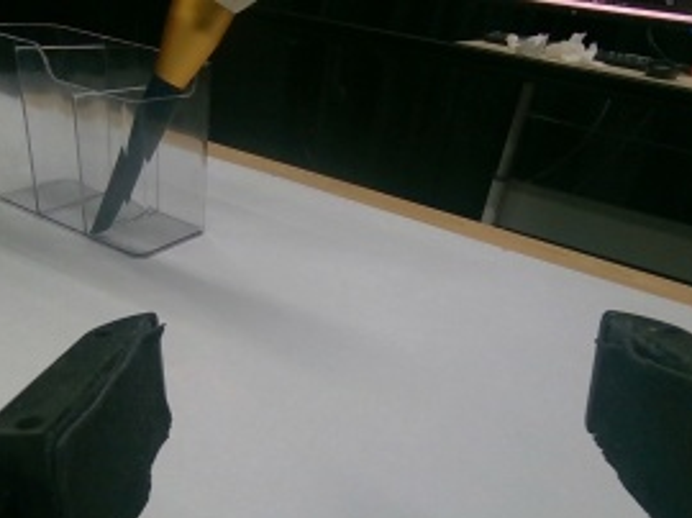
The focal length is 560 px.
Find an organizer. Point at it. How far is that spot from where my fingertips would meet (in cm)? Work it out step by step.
Where the fingertips would meet: at (371, 340), depth ≈ 11.2 cm
Organizer: at (32, 52), depth ≈ 28.5 cm
Ahead = object depth - fingertip depth = 28.5 - 11.2 = 17.3 cm
Right of the fingertips ≈ -16.1 cm
Down from the fingertips ≈ -13.8 cm
Total distance = √(ahead² + right² + down²) = √(17.3² + (-16.1)² + (-13.8)²) = 27.4 cm
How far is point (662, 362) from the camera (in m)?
0.080
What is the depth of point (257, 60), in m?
1.543
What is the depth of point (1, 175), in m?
0.344
